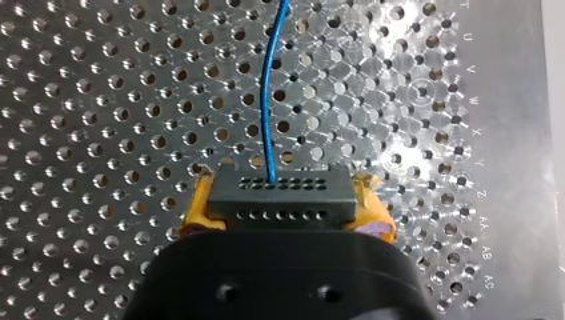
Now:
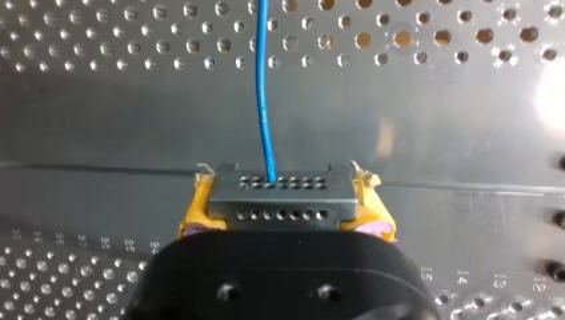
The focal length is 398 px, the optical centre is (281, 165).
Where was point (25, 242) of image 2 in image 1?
out of view
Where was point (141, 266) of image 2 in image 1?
out of view
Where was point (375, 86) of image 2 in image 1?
out of view
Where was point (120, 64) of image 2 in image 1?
out of view
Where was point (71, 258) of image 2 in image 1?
out of view
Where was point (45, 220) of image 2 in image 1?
out of view
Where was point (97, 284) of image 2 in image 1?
out of view
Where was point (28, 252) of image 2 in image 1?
out of view
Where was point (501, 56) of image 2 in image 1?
out of view
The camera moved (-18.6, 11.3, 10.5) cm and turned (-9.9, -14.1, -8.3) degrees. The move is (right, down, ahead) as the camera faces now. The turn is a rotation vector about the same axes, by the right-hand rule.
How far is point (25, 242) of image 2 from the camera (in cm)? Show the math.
In image 1: out of view, so can't triangulate
Estimated depth ≈ 30.9 cm
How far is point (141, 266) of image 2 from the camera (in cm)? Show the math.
In image 1: out of view, so can't triangulate
Estimated depth ≈ 28.6 cm
